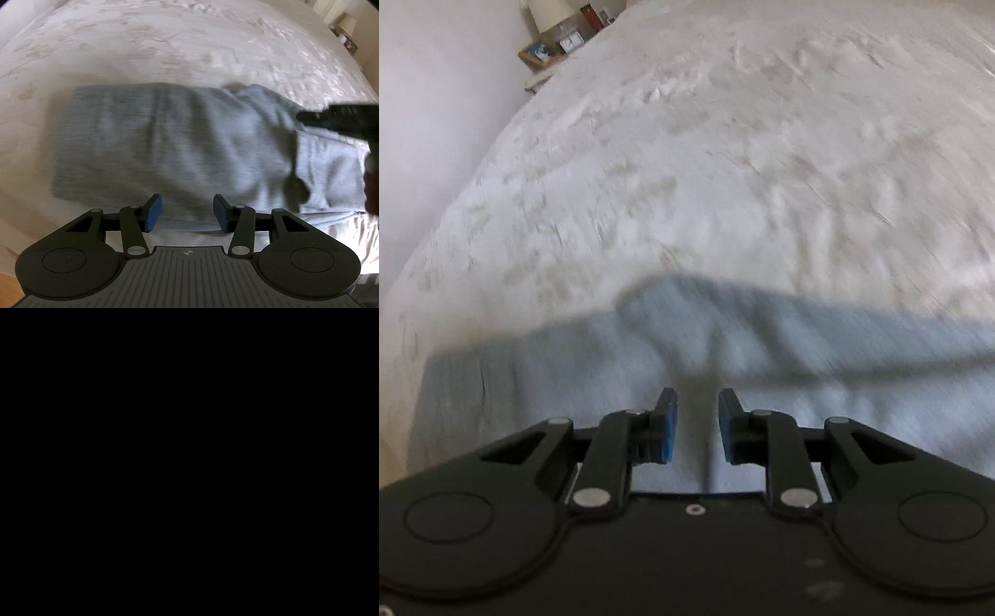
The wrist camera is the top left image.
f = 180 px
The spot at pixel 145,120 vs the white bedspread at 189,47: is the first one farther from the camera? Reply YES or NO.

NO

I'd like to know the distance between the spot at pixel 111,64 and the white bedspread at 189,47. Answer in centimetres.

They're about 15.7 cm apart.

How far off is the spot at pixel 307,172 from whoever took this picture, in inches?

Close to 9.0 in.

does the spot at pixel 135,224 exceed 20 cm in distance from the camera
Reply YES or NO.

NO

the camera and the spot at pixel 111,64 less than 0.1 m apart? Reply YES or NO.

NO

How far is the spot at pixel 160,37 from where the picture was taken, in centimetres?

29.6 cm.

